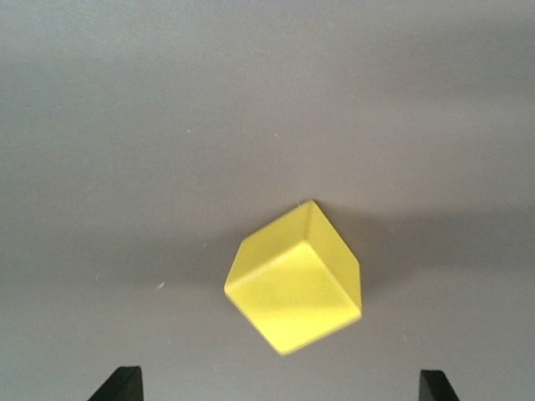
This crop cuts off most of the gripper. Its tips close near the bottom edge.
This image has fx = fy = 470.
<question>hand lined up w/ the block to within 1 cm?
a. Yes b. No</question>
<answer>b. No</answer>
<question>Can you tell how far the block is from the camera?
a. 12.5 cm b. 7.1 cm c. 4.1 cm d. 22.0 cm</question>
<answer>d. 22.0 cm</answer>
